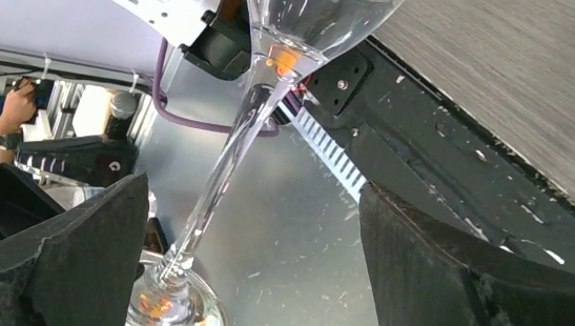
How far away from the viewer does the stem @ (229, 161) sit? 16.1 centimeters
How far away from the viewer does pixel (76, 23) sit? 68.3 centimeters
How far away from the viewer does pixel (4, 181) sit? 18.3 centimeters
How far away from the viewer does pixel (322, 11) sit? 13.0 centimeters
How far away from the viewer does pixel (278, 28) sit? 13.8 centimeters
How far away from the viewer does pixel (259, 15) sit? 14.0 centimeters
